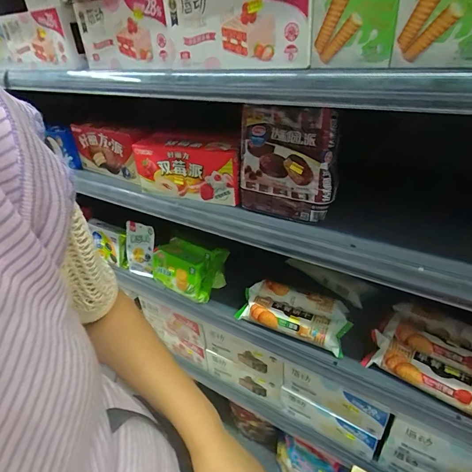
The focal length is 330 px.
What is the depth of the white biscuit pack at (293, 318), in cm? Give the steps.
Opposite edges: (245, 292), (347, 332)
True size: about 24.1 cm
Size in the image = sqrt((347 - 245)^2 + (332 - 292)^2) = 110 px
Depth = focal length * true size / size in the image = 330 * 24.1 / 110 = 72.3 cm
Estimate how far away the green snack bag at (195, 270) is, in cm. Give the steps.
Opposite edges: (151, 262), (226, 281)
True size: about 19.9 cm
Size in the image = sqrt((226 - 151)^2 + (281 - 262)^2) = 77 px
Depth = focal length * true size / size in the image = 330 * 19.9 / 77 = 85.3 cm
